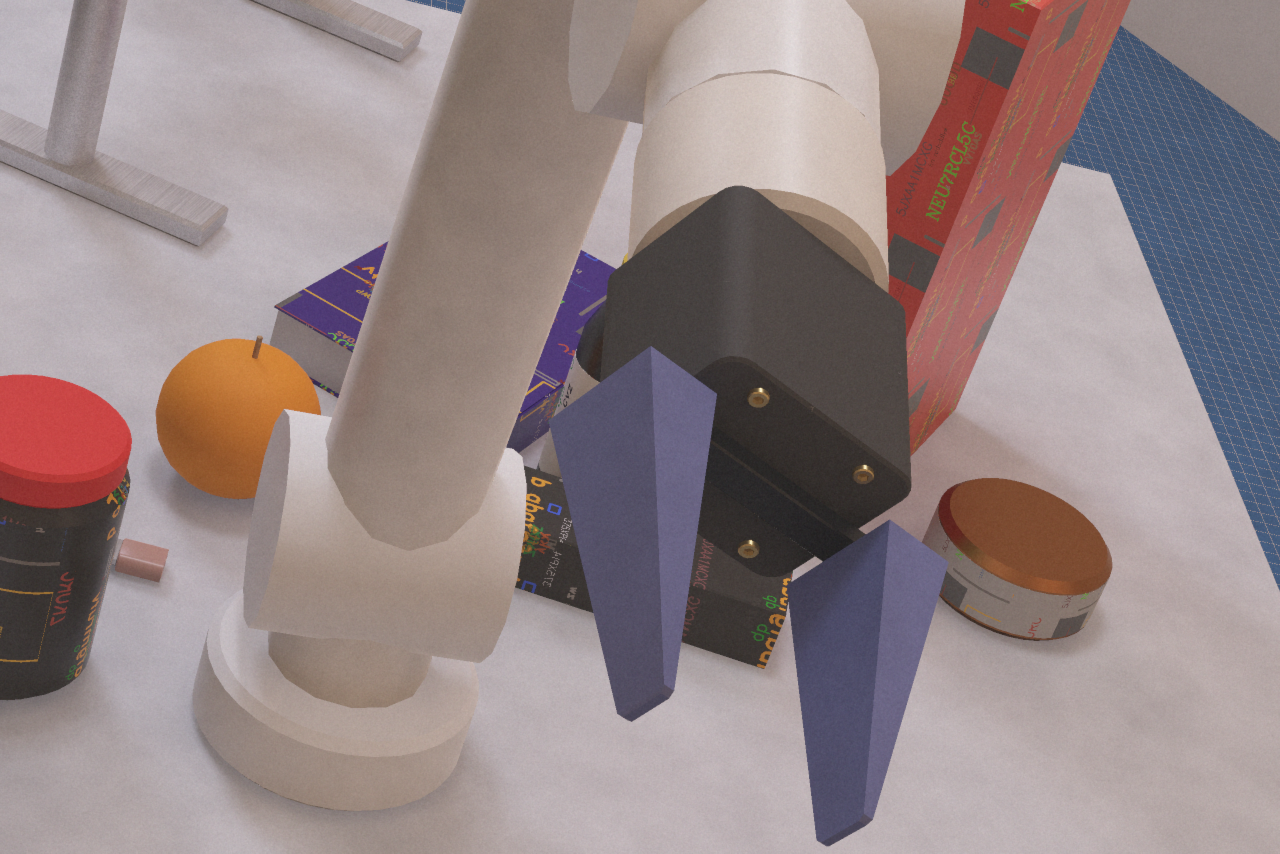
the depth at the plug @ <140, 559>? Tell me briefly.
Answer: I'd estimate 1.10 metres.
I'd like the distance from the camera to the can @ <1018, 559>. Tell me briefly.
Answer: I'd say 1.24 metres.
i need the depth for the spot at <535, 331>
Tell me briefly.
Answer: Roughly 0.93 metres.
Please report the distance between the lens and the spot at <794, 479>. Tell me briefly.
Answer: 0.63 metres, roughly.
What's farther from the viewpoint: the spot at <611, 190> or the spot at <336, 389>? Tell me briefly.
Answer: Looks like the spot at <611, 190>.
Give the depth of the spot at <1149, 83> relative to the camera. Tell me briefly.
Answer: Maybe 4.16 metres.
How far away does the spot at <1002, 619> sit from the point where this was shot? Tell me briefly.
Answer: About 1.24 metres from the camera.
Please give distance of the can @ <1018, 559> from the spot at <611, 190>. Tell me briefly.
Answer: ~0.37 metres
